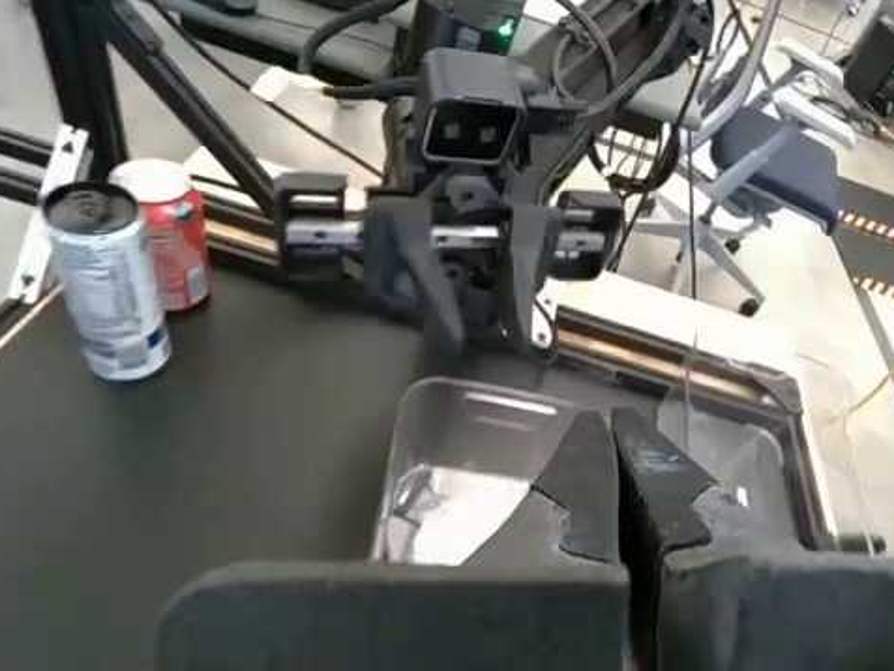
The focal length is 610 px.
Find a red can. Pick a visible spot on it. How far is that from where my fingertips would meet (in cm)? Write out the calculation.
Where the fingertips would meet: at (595, 439), depth ≈ 10.9 cm
Red can: at (150, 177), depth ≈ 46.9 cm
Ahead = object depth − fingertip depth = 46.9 − 10.9 = 36.0 cm
Right of the fingertips ≈ -31.1 cm
Down from the fingertips ≈ -14.2 cm
Straight-line distance = √(ahead² + right² + down²) = √(36.0² + (-31.1)² + (-14.2)²) = 49.6 cm
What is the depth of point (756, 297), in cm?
228.7
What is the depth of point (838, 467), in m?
0.639
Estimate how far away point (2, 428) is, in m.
0.435
